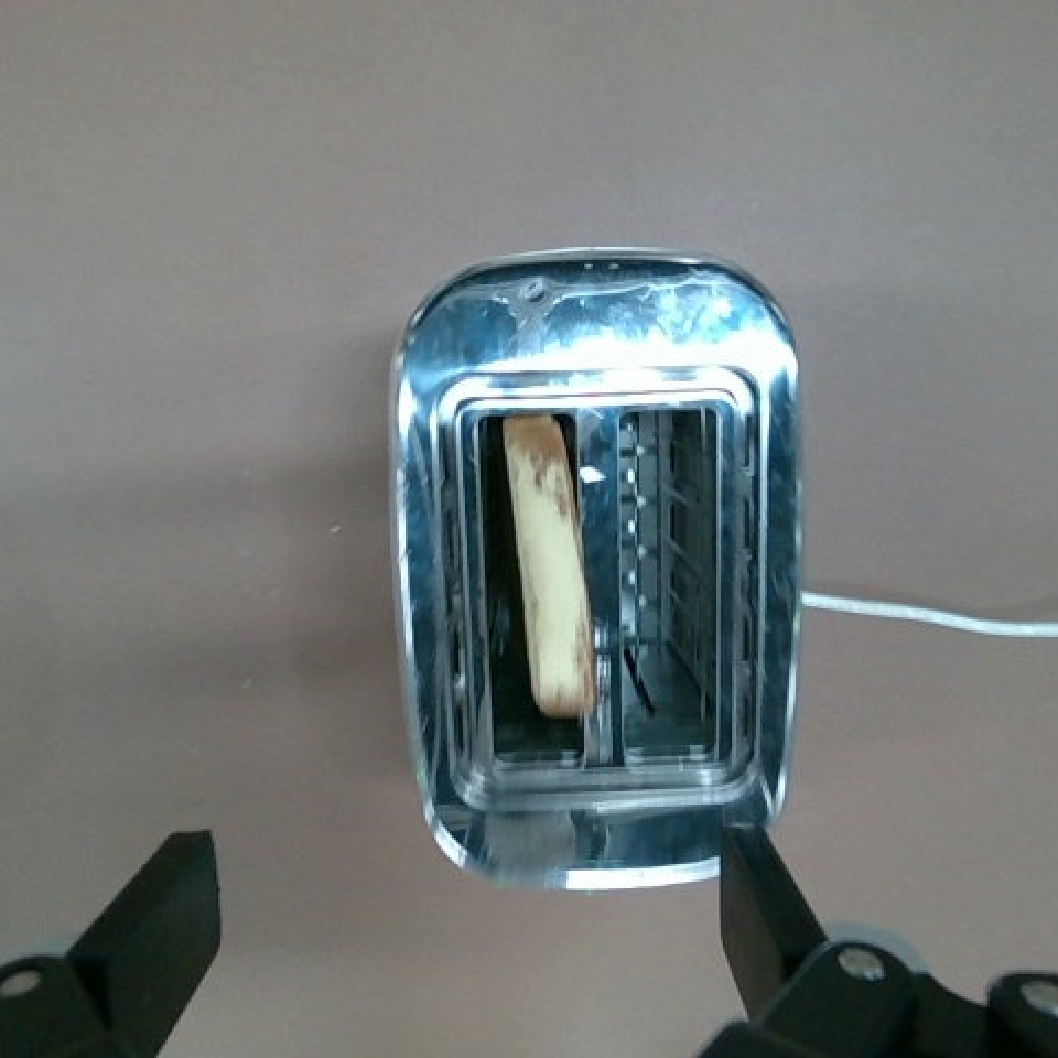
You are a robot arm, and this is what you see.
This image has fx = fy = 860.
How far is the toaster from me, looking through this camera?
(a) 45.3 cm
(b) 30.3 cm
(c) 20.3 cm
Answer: (b) 30.3 cm
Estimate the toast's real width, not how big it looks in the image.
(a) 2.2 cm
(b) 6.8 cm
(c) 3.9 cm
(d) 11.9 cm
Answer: (a) 2.2 cm
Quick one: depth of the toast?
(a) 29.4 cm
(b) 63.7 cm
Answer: (a) 29.4 cm
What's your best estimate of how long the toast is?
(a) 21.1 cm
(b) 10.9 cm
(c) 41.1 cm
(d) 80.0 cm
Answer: (b) 10.9 cm
